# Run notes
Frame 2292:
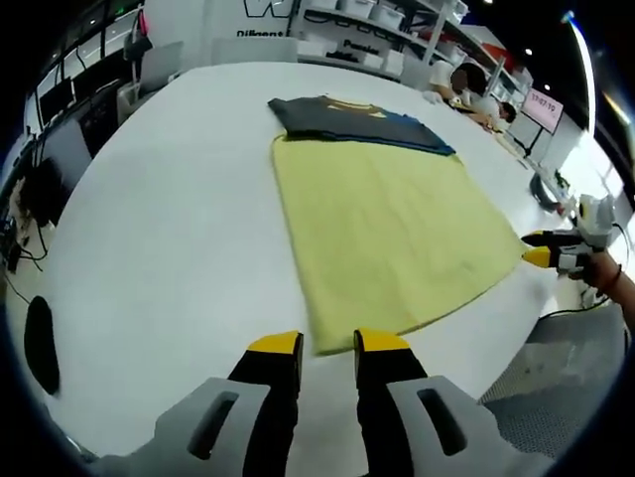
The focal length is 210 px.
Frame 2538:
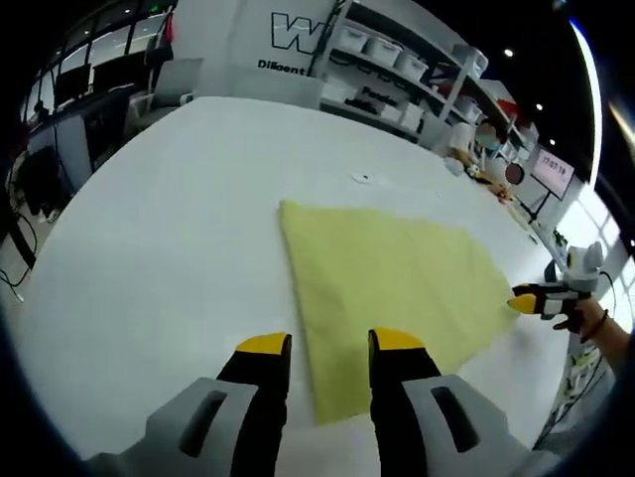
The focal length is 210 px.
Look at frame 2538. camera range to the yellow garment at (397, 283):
205 mm
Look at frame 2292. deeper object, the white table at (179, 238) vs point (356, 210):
Point (356, 210)
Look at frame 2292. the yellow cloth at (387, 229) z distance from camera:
190 mm
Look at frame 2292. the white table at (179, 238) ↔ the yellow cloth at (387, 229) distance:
184 mm
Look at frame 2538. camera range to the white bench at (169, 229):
167 mm
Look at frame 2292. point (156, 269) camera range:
124 mm
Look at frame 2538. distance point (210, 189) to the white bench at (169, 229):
79 mm
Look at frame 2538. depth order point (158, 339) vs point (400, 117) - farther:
Point (400, 117)
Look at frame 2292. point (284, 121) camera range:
260 mm
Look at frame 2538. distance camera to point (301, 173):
314 mm
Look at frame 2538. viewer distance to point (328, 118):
708 mm
